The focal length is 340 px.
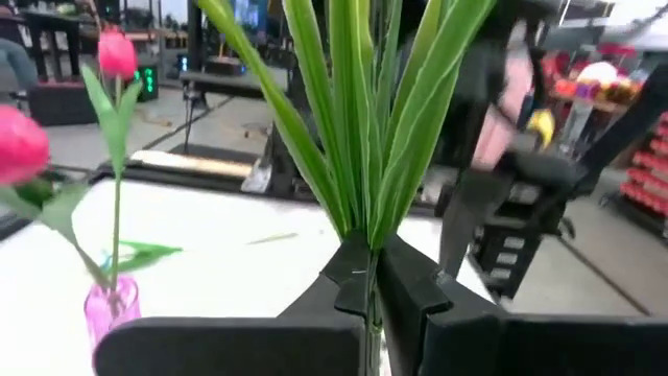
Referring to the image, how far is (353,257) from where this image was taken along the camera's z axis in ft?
0.270

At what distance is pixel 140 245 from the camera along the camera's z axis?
0.478 m

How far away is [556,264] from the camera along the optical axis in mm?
2515

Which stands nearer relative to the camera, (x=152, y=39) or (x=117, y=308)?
(x=117, y=308)

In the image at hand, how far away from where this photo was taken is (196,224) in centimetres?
59.8

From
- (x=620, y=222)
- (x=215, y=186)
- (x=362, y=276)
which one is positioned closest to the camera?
(x=362, y=276)

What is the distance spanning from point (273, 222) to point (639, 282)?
302.6cm

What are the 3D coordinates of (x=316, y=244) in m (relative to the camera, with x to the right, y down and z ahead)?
(-0.036, 0.095, 0.603)

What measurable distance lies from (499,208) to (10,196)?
298 mm

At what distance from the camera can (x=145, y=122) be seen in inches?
155.80

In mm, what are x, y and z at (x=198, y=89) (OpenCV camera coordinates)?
(-526, -389, 1284)

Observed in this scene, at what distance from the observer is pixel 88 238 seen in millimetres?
509

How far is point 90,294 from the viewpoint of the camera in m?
0.319

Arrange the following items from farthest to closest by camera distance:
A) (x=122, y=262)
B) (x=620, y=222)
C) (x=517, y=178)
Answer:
(x=620, y=222)
(x=122, y=262)
(x=517, y=178)

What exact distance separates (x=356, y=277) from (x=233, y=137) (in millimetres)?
4199

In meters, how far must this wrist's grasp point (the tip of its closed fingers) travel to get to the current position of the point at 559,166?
0.173

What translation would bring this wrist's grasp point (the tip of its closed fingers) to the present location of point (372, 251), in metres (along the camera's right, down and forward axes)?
(-0.001, -0.003, -0.020)

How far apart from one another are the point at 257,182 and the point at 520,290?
202.8 centimetres

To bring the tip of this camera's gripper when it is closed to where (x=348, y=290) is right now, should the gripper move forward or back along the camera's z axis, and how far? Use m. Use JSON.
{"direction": "back", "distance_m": 0.043}

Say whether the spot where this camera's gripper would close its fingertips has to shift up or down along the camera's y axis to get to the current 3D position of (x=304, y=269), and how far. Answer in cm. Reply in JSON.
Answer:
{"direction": "down", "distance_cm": 10.4}

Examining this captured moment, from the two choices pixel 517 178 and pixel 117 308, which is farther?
pixel 117 308

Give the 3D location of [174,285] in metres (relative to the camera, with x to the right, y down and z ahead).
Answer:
(-0.217, 0.126, 0.451)

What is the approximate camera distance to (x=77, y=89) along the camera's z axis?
11.281 feet

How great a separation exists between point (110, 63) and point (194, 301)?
0.956 feet

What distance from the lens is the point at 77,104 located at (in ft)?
11.429

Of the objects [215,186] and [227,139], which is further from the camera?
[227,139]

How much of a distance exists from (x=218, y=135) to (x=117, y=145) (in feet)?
12.836
